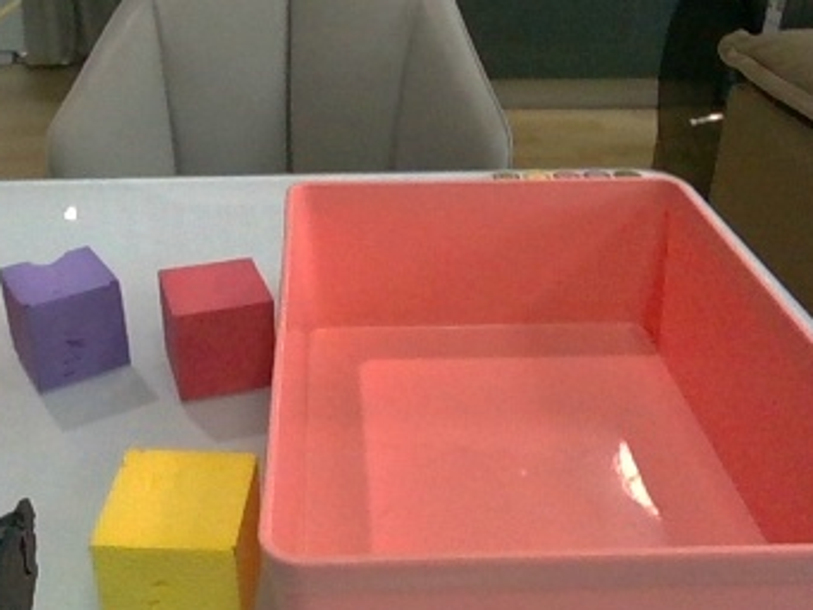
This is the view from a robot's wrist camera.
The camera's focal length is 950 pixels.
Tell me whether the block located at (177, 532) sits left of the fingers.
yes
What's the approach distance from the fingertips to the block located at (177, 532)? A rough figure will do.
Approx. 8 in.
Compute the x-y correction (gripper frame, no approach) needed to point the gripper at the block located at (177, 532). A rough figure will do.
3 in left, 8 in down.
